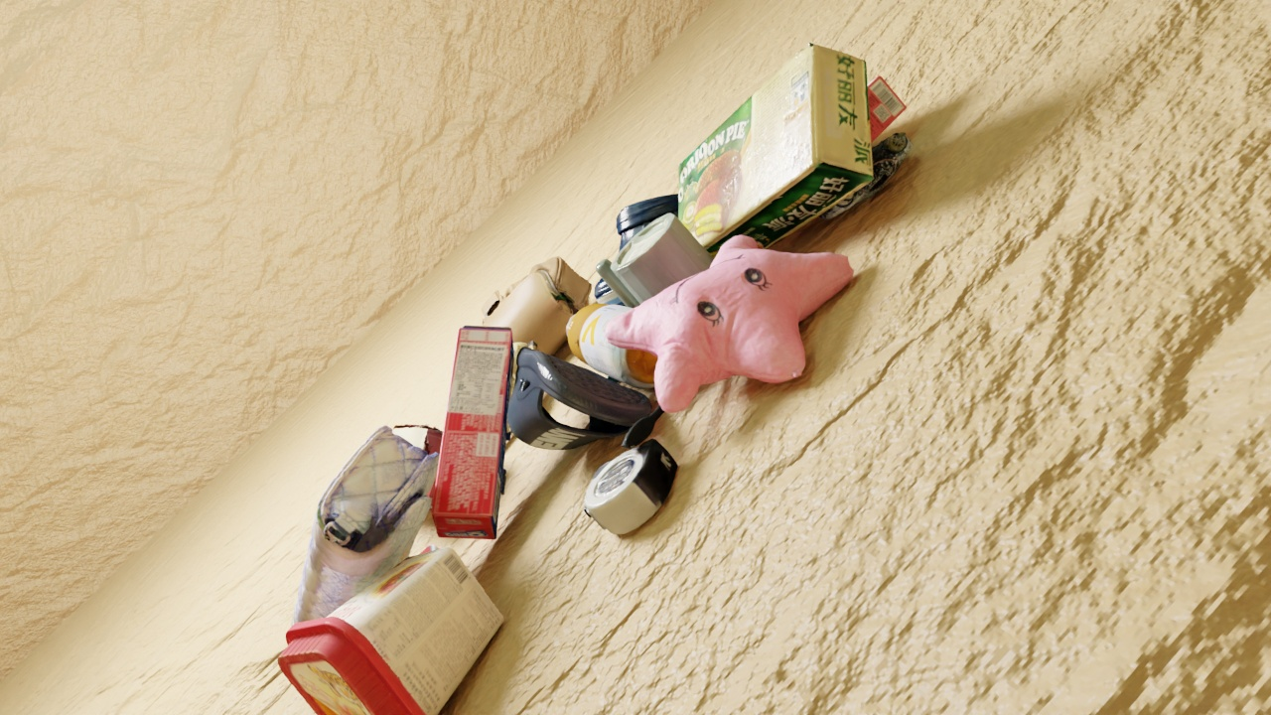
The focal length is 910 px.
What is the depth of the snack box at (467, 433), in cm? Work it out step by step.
Endpoints: (494, 327), (460, 538)
Actual size ≈ 20.4 cm
Size in the image = sqrt((494 - 460)^2 + (538 - 327)^2) = 214 px
Distance = focal length * actual size / size in the image = 910 * 20.4 / 214 = 86.7 cm
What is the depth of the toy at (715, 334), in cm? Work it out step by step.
Endpoints: (654, 391), (847, 257)
Actual size ≈ 18.4 cm
Size in the image = sqrt((847 - 654)^2 + (391 - 257)^2) = 235 px
Distance = focal length * actual size / size in the image = 910 * 18.4 / 235 = 71.3 cm
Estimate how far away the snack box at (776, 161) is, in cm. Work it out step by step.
Endpoints: (684, 226), (864, 61)
Actual size ≈ 22.3 cm
Size in the image = sqrt((864 - 684)^2 + (226 - 61)^2) = 244 px
Distance = focal length * actual size / size in the image = 910 * 22.3 / 244 = 83.2 cm
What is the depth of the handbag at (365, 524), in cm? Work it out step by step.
Endpoints: (393, 427), (295, 623)
Actual size ≈ 18.8 cm
Size in the image = sqrt((393 - 295)^2 + (623 - 427)^2) = 219 px
Distance = focal length * actual size / size in the image = 910 * 18.8 / 219 = 78.1 cm
